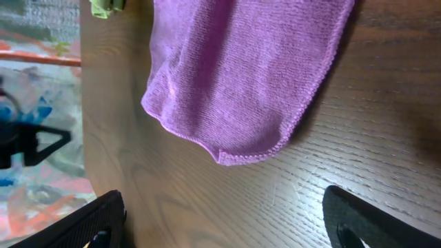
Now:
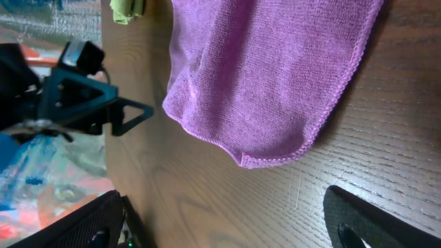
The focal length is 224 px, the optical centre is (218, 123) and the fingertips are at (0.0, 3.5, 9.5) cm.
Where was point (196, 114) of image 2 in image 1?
[174, 111]
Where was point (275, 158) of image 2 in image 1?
[252, 154]
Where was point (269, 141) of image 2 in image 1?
[247, 138]
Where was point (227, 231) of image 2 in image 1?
[207, 230]
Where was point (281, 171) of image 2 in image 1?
[258, 168]
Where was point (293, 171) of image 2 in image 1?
[269, 168]
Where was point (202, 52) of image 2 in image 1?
[182, 48]
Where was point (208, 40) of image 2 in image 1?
[187, 37]
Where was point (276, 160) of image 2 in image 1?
[253, 156]
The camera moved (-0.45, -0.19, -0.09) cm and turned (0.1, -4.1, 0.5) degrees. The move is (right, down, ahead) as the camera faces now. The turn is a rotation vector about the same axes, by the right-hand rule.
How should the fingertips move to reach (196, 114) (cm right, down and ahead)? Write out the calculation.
Match in image 1: (174, 111)
Lens distortion: small
Corrected for the turn = (174, 111) rotated by (-0.1, 4.1, -0.5) degrees = (190, 112)
Parallax in x = 190 − 196 = -6 px, too small to triangulate
Estimated depth ≈ 21.2 cm
Right of the camera = (x − centre x) × depth / focal length = (196 − 218) × 21.2 / 224 = -2.1 cm
Down from the camera = (y − centre y) × depth / focal length = (114 − 123) × 21.2 / 224 = -0.9 cm
Offset = (right, down, depth) − fingertips = (-2.1, -0.9, 21.2) − (0.0, 3.5, 9.5) = (-2.1, -4.4, 11.7) cm
Is that point where the fingertips would close? no
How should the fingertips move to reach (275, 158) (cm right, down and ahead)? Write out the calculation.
Match in image 1: (252, 154)
Lens distortion: small
Corrected for the turn = (252, 154) rotated by (-0.1, 4.1, -0.5) degrees = (269, 154)
Parallax in x = 269 − 275 = -6 px, too small to triangulate
Estimated depth ≈ 14.1 cm
Right of the camera = (x − centre x) × depth / focal length = (275 − 218) × 14.1 / 224 = 3.6 cm
Down from the camera = (y − centre y) × depth / focal length = (158 − 123) × 14.1 / 224 = 2.2 cm
Offset = (right, down, depth) − fingertips = (3.6, 2.2, 14.1) − (0.0, 3.5, 9.5) = (3.6, -1.3, 4.6) cm
Is that point where the fingertips would close? no
